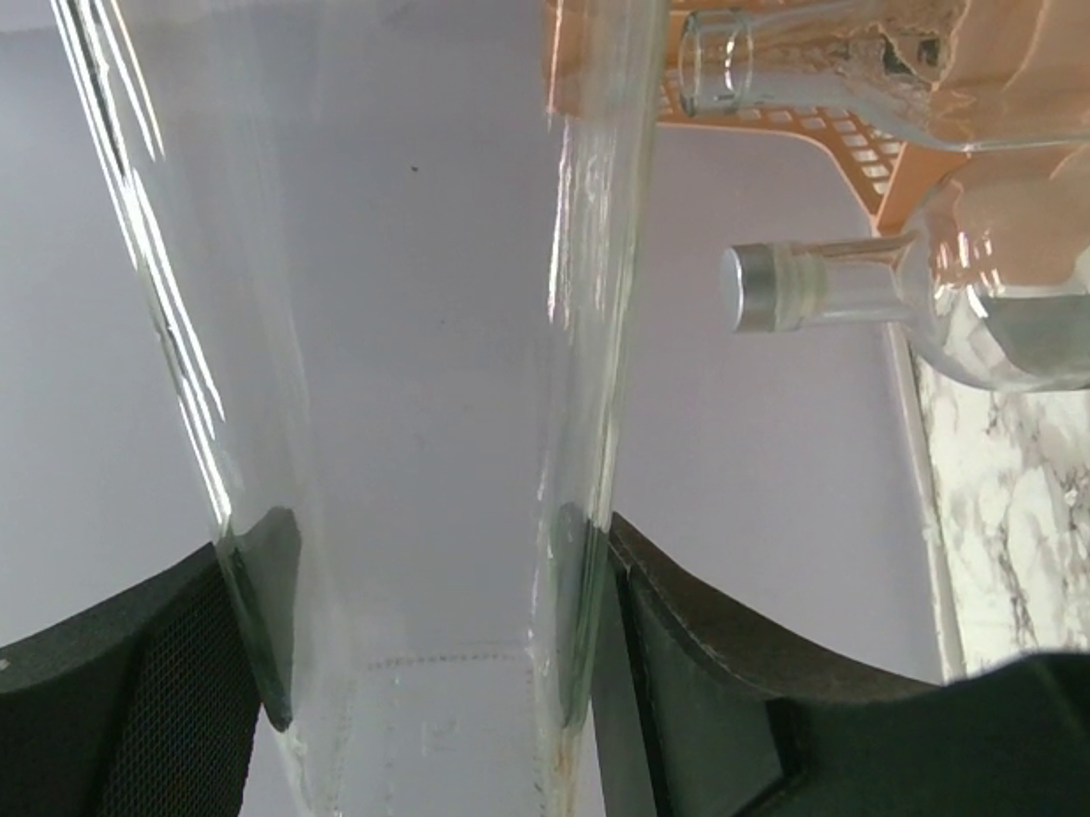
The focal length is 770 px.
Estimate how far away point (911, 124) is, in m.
0.229
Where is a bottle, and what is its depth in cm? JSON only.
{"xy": [1039, 277], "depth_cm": 25.3}
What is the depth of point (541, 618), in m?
0.124
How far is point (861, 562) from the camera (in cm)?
61.7
